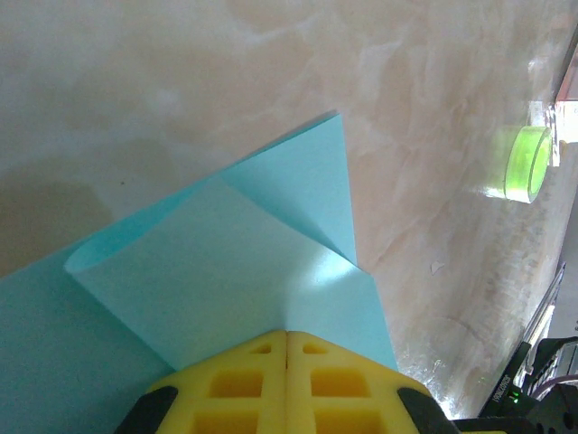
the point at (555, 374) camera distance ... 49.5 cm
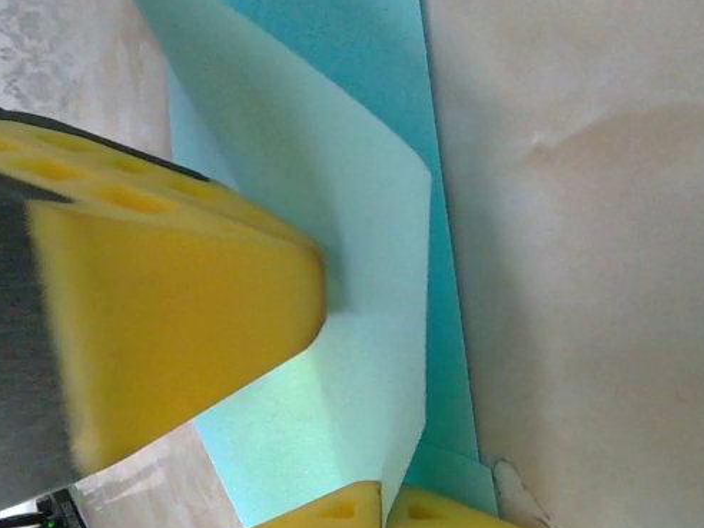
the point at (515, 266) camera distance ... 7.1 cm
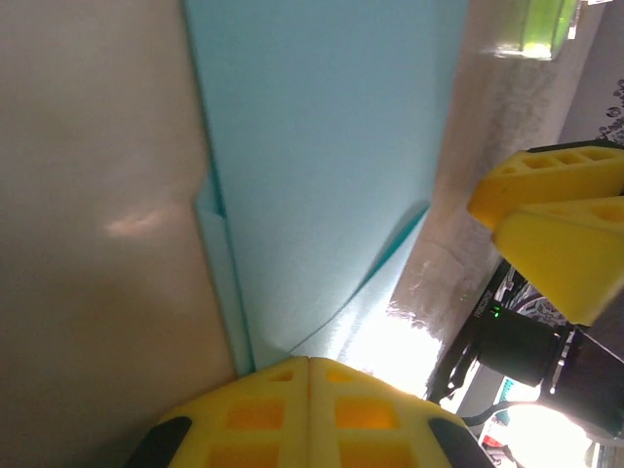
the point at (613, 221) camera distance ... 11.8 cm
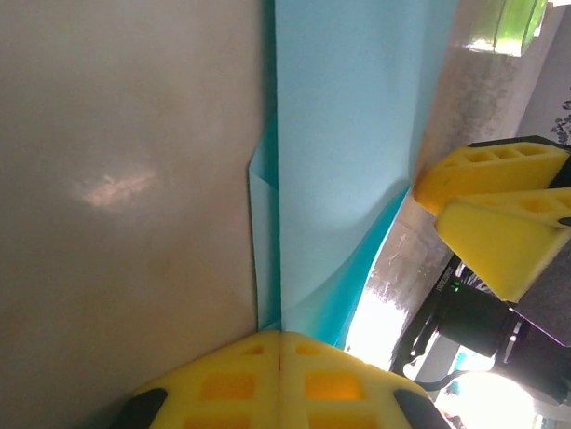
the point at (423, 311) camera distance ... 35.9 cm
